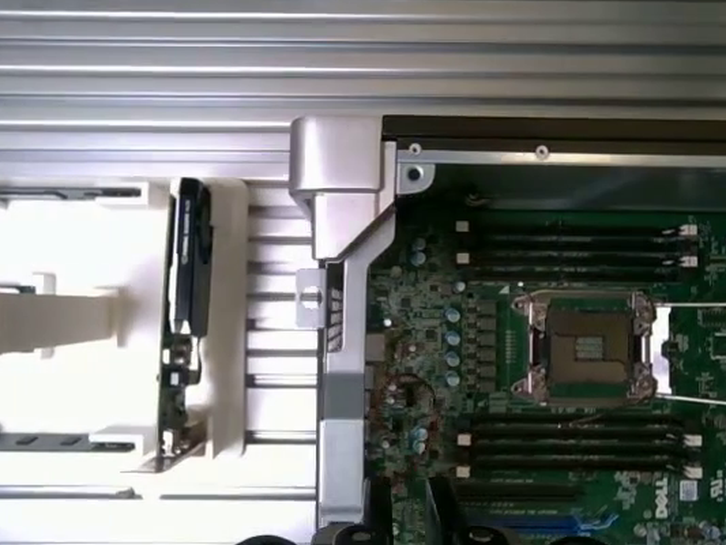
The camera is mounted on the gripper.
Input: Quick one: depth of point (448,517)?
Output: 126 mm
Input: What is the distance between the camera and the ram near (185,315)?
Output: 301 mm
Input: For this image, determine the depth of point (269,218).
Output: 384 mm
Input: Point (326,395) — depth?
Output: 212 mm
Input: What's the as-the-crow-flies distance from the ram near (185,315) to point (326,395)?
Output: 125 mm
Input: Work out how far point (392,398) is from the camera's viewpoint.
Output: 345 mm
Input: I'd like the distance from the camera to point (241,251).
Output: 379 mm
Input: What's the depth to point (270,36)?
Output: 393 mm
